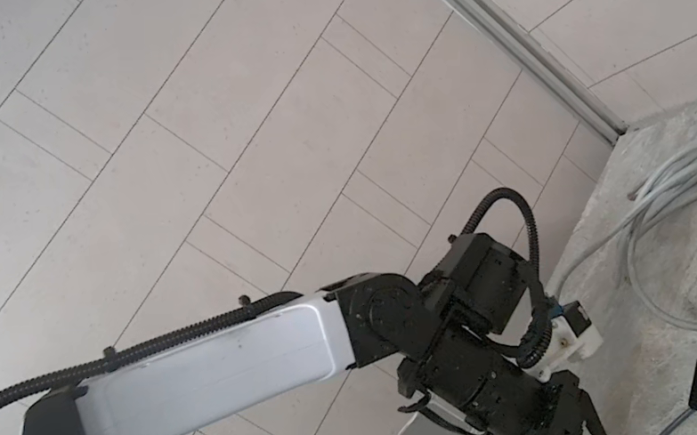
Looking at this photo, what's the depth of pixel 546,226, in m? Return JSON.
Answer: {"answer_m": 0.869}
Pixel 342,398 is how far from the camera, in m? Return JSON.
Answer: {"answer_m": 0.794}
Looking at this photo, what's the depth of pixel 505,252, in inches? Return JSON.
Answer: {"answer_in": 20.6}
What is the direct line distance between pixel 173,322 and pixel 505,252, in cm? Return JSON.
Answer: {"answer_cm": 44.2}
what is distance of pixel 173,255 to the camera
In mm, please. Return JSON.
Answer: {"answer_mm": 779}
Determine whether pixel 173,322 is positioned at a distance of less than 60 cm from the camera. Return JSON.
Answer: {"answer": false}
